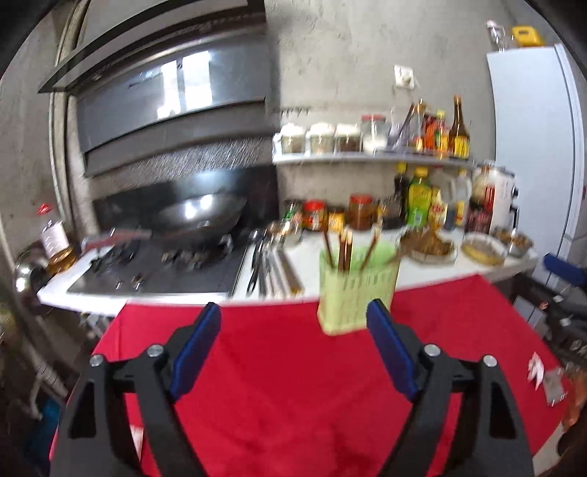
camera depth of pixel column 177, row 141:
684 millimeters
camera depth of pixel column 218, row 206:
767 millimeters
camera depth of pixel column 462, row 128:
600 millimeters
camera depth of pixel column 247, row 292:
536 millimeters
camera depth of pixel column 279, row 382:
310 millimeters
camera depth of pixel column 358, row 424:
231 millimeters
